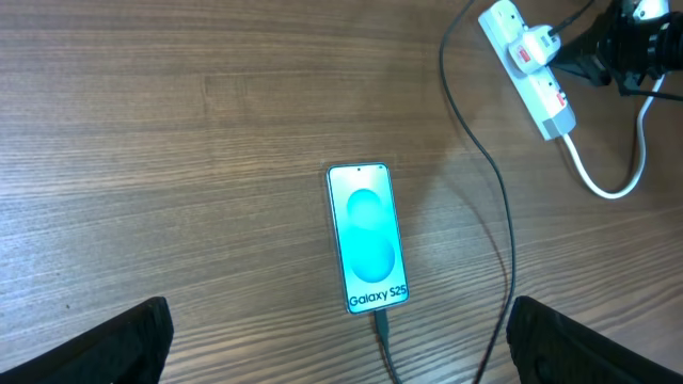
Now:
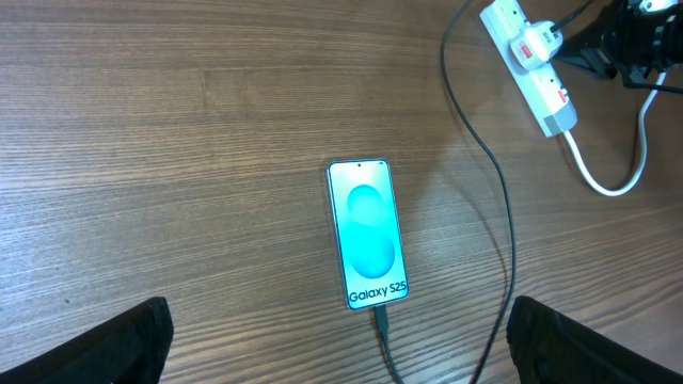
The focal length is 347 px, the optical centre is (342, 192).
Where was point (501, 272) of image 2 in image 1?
[501, 275]
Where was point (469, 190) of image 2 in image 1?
[468, 193]
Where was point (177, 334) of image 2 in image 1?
[177, 338]
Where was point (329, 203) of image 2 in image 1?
[329, 207]
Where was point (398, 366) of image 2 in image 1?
[399, 370]
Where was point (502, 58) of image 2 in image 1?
[500, 62]
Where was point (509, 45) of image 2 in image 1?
[507, 49]
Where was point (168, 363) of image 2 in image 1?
[168, 367]
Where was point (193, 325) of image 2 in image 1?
[194, 330]
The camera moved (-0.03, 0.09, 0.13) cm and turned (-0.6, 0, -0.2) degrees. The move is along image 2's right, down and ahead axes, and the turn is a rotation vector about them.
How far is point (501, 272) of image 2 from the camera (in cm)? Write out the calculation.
In image 1: (501, 275)
Lens distortion: small
Without the rotation = (501, 275) rotated by (0.6, 0, 0.2) degrees = (500, 272)
Parallax in x = 500 − 501 = -1 px, too small to triangulate
Depth by eye ≈ 41.8 cm
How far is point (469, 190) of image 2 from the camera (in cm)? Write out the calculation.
In image 1: (468, 193)
Lens distortion: small
Without the rotation = (468, 193) rotated by (0.6, 0, 0.2) degrees = (468, 190)
Parallax in x = 468 − 469 = -1 px, too small to triangulate
Depth by eye ≈ 41.9 cm
